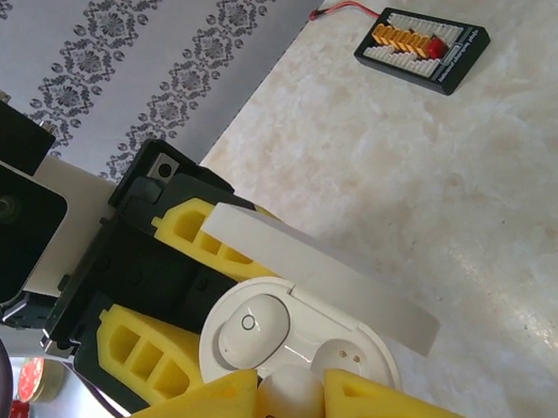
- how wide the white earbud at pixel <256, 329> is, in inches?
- 0.6 in
